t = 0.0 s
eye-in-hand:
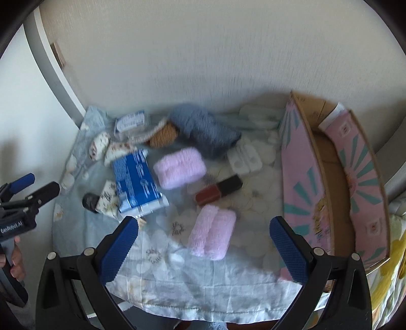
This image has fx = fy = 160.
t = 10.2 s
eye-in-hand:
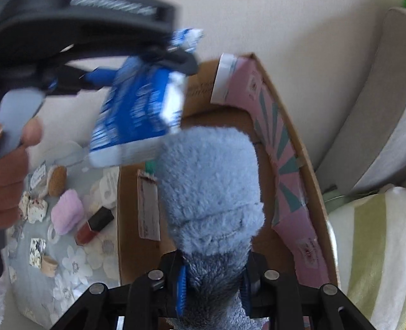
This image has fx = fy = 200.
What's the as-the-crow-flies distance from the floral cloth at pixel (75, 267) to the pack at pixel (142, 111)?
337 millimeters
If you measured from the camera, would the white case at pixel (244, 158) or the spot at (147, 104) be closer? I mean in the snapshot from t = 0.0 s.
the white case at pixel (244, 158)
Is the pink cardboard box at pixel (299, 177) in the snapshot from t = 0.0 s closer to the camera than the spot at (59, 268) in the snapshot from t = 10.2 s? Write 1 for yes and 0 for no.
1
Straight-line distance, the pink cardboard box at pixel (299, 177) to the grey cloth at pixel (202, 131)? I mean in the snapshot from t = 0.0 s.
169 millimeters
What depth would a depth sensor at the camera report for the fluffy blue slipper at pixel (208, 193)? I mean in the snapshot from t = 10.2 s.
85 millimeters
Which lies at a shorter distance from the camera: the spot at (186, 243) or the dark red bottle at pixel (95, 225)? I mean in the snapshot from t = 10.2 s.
the spot at (186, 243)
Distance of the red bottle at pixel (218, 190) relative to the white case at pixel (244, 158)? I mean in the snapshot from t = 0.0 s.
80 millimeters
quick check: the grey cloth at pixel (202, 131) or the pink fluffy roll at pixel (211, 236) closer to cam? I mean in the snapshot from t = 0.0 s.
the pink fluffy roll
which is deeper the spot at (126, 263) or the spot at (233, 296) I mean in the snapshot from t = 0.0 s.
the spot at (126, 263)
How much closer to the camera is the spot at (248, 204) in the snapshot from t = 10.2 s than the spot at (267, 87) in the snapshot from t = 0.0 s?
155 millimeters
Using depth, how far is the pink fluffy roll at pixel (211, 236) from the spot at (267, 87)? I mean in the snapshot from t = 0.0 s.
269 millimeters
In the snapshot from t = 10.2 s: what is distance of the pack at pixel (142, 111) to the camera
107 millimeters
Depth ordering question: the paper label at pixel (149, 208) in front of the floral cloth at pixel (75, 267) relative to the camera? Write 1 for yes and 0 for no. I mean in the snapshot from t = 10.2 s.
1
